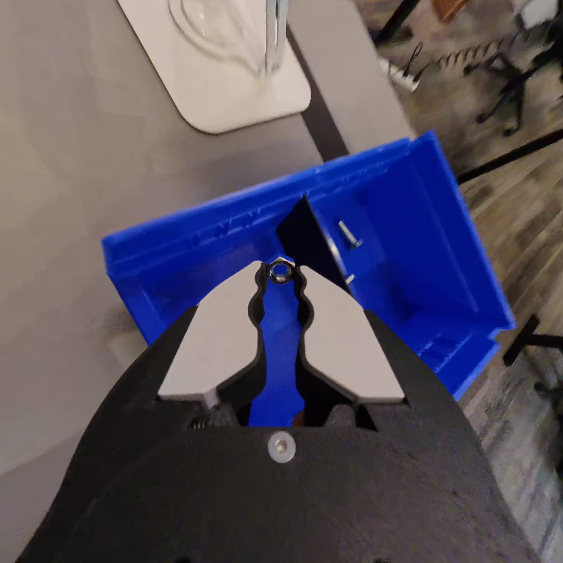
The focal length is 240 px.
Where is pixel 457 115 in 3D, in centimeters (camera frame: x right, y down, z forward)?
(131.8, -124.8, 177.1)

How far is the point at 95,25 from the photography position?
0.214 metres

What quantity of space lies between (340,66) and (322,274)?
1.023 feet

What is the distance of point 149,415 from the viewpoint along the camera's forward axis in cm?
5.9

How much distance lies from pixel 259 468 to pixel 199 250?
0.547 feet

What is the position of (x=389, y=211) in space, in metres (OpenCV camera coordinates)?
(0.129, -0.084, 0.284)

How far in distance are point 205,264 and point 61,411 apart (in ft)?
0.507

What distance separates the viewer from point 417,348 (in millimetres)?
264

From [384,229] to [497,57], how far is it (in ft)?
9.666

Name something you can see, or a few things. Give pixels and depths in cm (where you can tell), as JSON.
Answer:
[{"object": "silver hex nut", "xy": [279, 272]}, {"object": "loose bolt", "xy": [349, 233], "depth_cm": 28.2}, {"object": "blue divided bin", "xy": [188, 243], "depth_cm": 16.3}]

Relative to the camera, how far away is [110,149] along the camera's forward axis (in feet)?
0.684

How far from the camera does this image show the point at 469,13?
1.987m

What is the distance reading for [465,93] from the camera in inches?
72.56

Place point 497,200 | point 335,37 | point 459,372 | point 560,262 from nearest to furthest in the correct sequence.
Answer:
point 459,372 < point 335,37 < point 497,200 < point 560,262

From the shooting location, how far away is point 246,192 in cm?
14.4

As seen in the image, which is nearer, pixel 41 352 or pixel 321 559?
pixel 321 559

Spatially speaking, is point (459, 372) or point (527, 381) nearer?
point (459, 372)

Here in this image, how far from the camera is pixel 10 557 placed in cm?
16.0
